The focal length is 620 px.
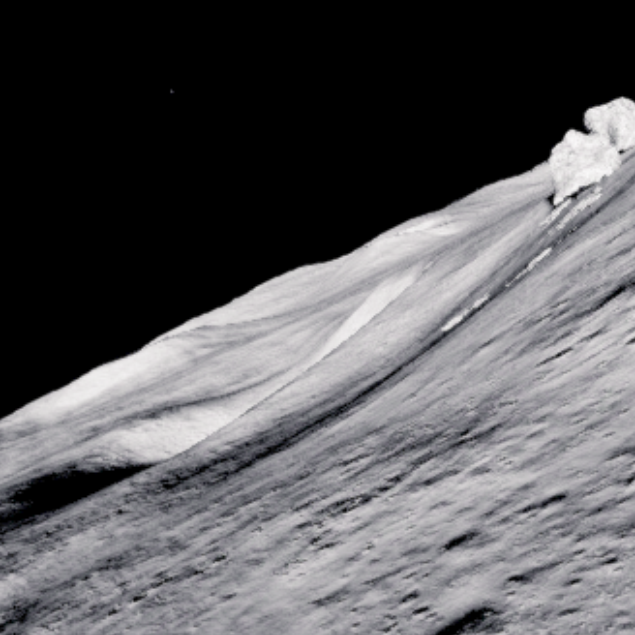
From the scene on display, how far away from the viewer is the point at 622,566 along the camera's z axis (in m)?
9.44

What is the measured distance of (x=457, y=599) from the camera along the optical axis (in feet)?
37.8

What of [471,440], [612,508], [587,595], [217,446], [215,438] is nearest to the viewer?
[587,595]

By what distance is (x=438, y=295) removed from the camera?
7281 cm

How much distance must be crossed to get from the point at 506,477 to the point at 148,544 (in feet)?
82.5

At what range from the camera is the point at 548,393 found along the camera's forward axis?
18371 millimetres

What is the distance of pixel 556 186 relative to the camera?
202ft

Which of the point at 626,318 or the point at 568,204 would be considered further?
the point at 568,204

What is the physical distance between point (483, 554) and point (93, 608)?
21.0m

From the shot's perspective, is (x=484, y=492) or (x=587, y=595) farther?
(x=484, y=492)

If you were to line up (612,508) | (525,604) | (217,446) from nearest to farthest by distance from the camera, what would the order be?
(525,604) → (612,508) → (217,446)

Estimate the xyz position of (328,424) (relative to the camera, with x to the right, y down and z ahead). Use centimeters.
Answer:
(84, 694, 3903)

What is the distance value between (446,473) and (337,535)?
3.89m

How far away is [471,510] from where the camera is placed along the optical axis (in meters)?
14.7

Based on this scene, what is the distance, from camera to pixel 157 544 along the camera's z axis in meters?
32.8

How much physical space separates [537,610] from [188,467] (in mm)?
55461

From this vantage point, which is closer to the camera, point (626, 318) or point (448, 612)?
point (448, 612)

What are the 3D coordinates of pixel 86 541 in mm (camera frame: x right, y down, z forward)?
(-17498, 17456, 49035)

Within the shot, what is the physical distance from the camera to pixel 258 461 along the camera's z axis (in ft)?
140

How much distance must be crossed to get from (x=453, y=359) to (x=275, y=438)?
25.6 meters

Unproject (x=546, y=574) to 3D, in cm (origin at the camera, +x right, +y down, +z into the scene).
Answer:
(421, 472, 1050)

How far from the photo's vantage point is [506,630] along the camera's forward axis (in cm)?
978

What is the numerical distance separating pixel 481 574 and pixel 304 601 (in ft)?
18.8
